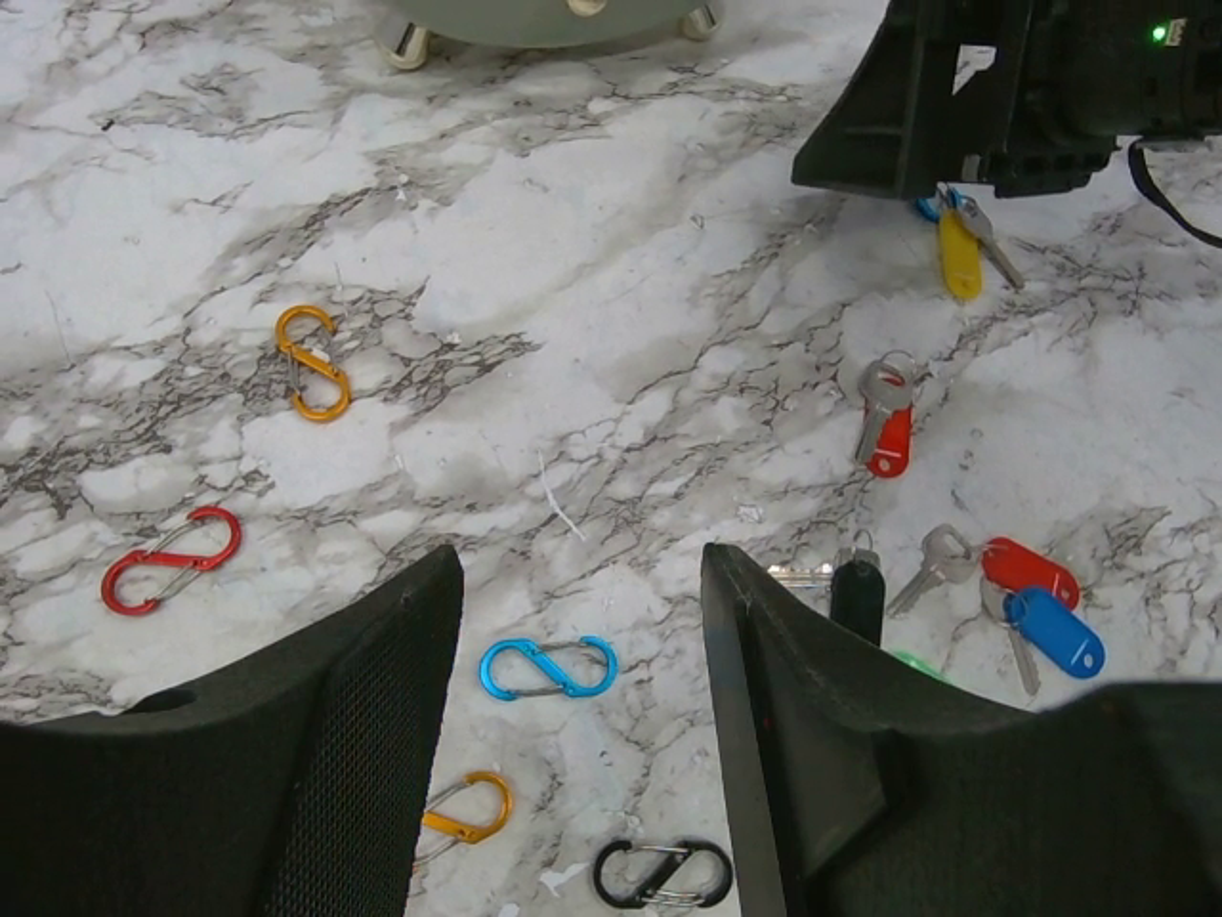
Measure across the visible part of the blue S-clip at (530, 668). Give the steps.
Real span ≈ 5.2 cm
Edges: (479, 670), (617, 666)
Span in the image = sqrt((617 - 479)^2 + (670 - 666)^2) = 138 px
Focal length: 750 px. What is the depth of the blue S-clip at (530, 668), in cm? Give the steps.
Distance = focal length * real span / span in the image = 750 * 5.2 / 138 = 28.3 cm
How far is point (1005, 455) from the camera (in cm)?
34.8
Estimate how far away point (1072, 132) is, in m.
0.264
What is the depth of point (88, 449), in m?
0.285
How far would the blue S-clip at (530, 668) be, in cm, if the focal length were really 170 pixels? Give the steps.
Distance = focal length * real span / span in the image = 170 * 5.2 / 138 = 6.4 cm
